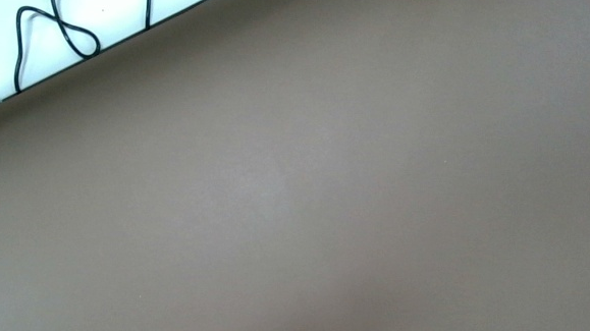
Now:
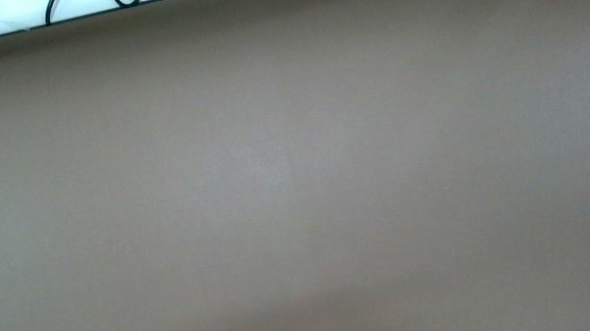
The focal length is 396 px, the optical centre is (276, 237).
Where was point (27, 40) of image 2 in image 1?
[1, 112]
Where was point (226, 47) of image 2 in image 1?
[194, 73]
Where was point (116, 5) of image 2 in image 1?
[80, 58]
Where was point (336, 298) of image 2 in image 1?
[359, 297]
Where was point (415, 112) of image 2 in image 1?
[395, 92]
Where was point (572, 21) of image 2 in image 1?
out of view
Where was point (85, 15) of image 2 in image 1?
[51, 75]
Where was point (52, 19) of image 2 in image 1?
[21, 87]
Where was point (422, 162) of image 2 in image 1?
[414, 140]
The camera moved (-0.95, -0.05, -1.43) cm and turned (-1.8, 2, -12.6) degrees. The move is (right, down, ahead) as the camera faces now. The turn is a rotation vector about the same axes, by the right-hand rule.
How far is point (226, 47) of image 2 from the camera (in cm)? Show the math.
Same point in image 1: (194, 73)
Lens distortion: small
Without the rotation = (194, 73) rotated by (1.8, -2, 12.6) degrees = (218, 41)
Disparity in x = 218 - 226 = -8 px, too small to triangulate
Estimated depth ≈ 56.7 cm
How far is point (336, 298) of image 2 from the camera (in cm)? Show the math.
Same point in image 1: (359, 297)
Lens distortion: small
Without the rotation = (359, 297) rotated by (1.8, -2, 12.6) degrees = (331, 299)
Disparity in x = 331 - 336 = -5 px, too small to triangulate
Estimated depth ≈ 58.2 cm
